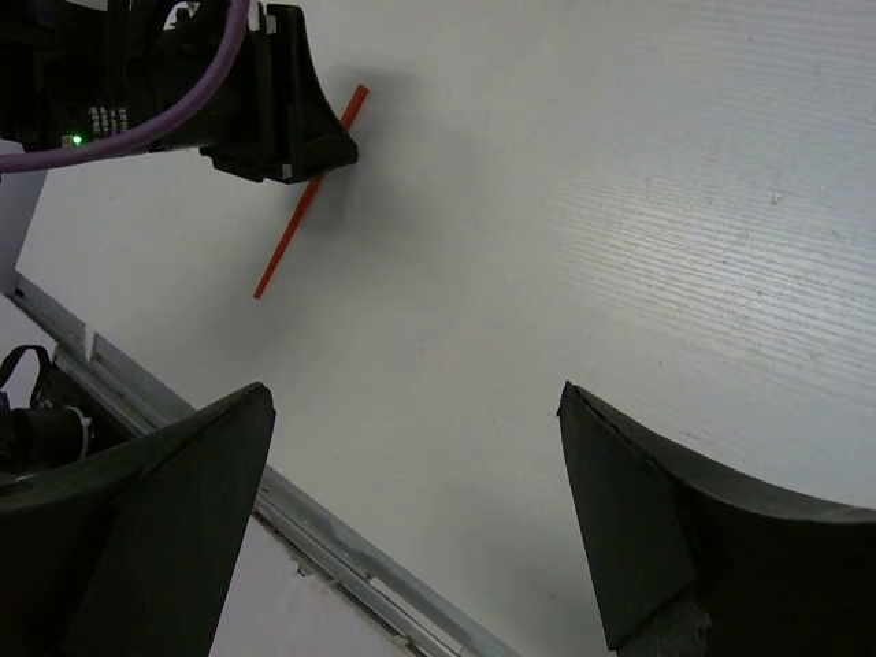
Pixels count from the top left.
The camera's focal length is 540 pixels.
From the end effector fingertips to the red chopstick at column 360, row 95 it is 0.334 m.
